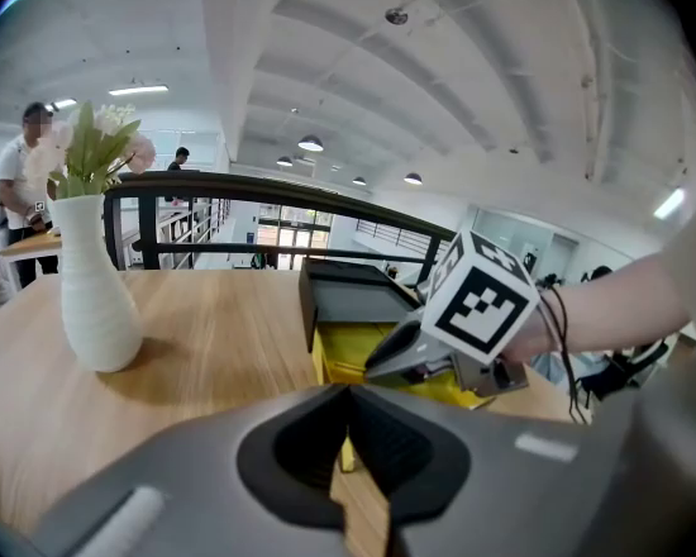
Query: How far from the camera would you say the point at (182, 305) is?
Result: ~27.8 cm.
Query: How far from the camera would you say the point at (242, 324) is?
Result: ~28.6 cm.
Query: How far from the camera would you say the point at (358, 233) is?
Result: ~793.8 cm.
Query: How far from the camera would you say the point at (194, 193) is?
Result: ~46.1 cm.
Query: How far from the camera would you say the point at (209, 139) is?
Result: ~363.5 cm.
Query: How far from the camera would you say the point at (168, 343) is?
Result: ~19.5 cm.
